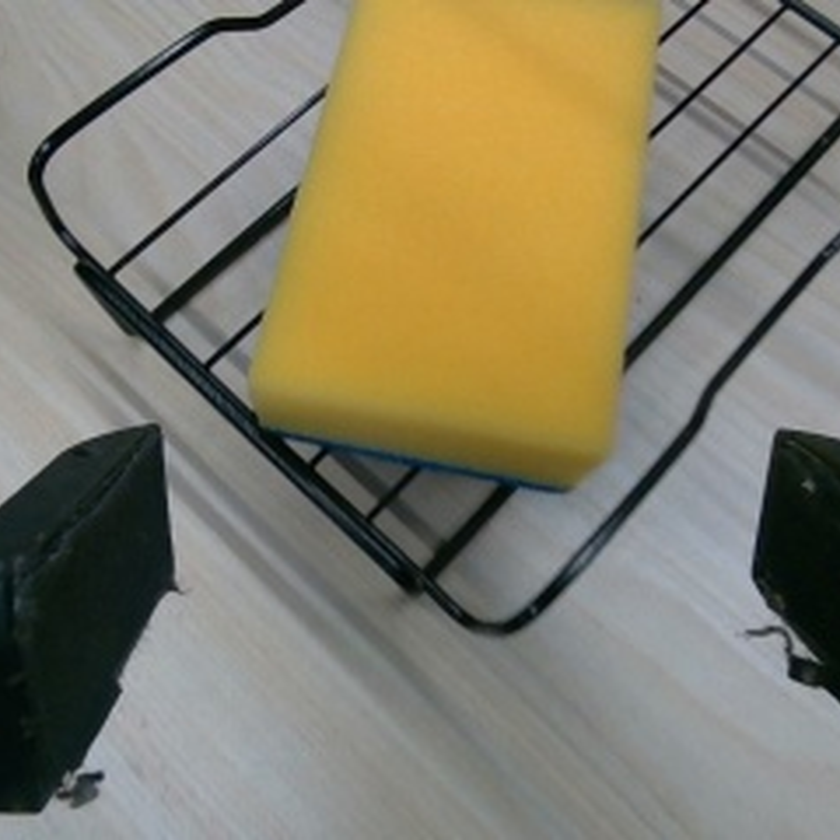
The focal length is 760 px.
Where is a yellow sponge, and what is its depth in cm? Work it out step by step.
Location: (439, 358)
Opposite edges: (294, 208), (631, 247)
Size in pixels = sqrt((631 - 294)^2 + (247 - 208)^2) = 339 px
Physical size: about 6.9 cm
Distance from the camera = focal length * physical size / size in pixels = 760 * 6.9 / 339 = 15.5 cm
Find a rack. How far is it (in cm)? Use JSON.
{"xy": [778, 89], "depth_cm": 24.8}
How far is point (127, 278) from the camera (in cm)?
22.3
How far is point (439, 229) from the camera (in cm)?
15.3
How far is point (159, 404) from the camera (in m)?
0.21
